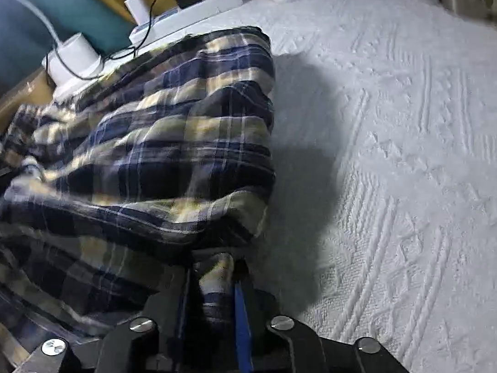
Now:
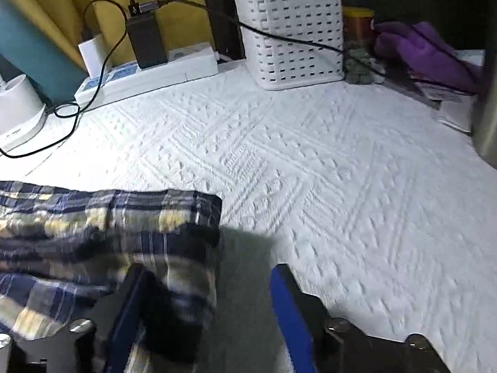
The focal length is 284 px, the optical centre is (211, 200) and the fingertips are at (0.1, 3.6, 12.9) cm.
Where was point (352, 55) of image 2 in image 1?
out of view
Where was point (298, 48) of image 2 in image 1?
out of view
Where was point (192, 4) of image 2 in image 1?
out of view
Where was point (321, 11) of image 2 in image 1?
out of view
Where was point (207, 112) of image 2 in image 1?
[241, 22]
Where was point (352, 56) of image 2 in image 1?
out of view
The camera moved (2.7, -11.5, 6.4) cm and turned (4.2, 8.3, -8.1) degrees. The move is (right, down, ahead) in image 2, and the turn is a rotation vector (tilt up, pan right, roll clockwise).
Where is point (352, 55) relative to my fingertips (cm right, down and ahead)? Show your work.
Same point in image 1: out of view, so can't triangulate
Depth ~ 23.7 cm
Right of the camera ~ 14.6 cm
Down from the camera ~ -14.9 cm
From the fingertips = (right, down, depth) - fingertips = (14.6, -14.9, 23.7) - (0.1, 3.6, 12.9) = (14.5, -18.5, 10.8) cm
Between the fingers? no
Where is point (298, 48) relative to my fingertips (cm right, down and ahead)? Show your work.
Same point in image 1: out of view, so can't triangulate
Depth ~ 23.7 cm
Right of the camera ~ 8.5 cm
Down from the camera ~ -14.6 cm
From the fingertips = (right, down, depth) - fingertips = (8.5, -14.6, 23.7) - (0.1, 3.6, 12.9) = (8.4, -18.2, 10.8) cm
Between the fingers? no
